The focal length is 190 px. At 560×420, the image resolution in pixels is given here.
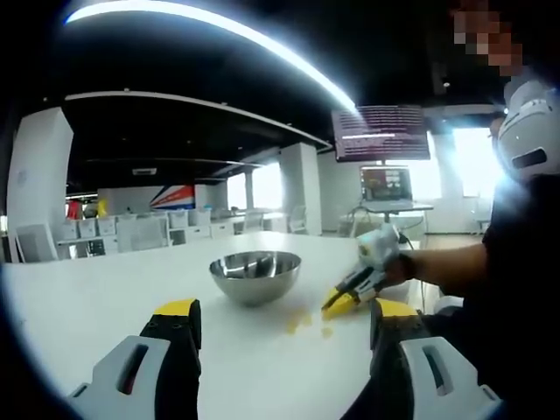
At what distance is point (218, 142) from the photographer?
13.701ft

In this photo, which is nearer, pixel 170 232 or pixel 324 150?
pixel 170 232

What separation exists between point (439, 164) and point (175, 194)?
319.89 inches

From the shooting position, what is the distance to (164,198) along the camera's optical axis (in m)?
5.800

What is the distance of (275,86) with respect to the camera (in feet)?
7.958

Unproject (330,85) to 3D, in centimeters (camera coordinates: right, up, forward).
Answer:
(61.0, 175.3, 203.5)

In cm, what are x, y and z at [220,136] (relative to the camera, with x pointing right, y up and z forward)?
(-151.4, 182.2, 389.3)

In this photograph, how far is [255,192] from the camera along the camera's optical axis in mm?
5656

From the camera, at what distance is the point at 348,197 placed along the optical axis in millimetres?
4744

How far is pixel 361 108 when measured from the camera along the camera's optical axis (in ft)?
3.028

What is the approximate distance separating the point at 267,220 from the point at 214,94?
2371 mm

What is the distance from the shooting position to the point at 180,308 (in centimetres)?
8.4

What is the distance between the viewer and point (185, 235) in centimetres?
225.3

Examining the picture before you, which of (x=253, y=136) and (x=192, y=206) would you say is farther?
(x=192, y=206)

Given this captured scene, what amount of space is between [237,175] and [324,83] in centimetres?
435.2

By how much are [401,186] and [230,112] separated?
3.175 metres

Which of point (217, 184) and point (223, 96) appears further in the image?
point (217, 184)

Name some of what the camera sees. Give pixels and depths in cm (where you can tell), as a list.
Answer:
- big screen (378, 132): 90.5 cm
- bowl (255, 276)
- laptop (381, 187): 98.9 cm
- candies (301, 322): 28.8 cm
